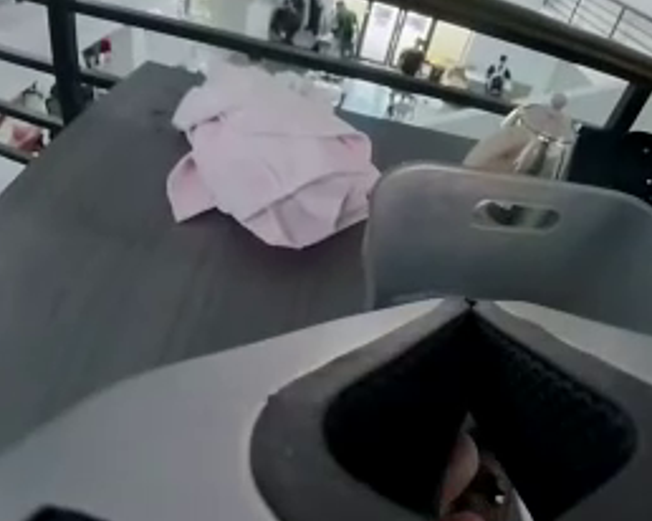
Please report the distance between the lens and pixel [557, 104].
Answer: 16.9 inches
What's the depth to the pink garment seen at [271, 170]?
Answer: 17.2 inches
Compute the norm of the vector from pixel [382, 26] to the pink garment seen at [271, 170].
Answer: 253.8 inches
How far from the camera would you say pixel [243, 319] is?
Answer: 16.4 inches
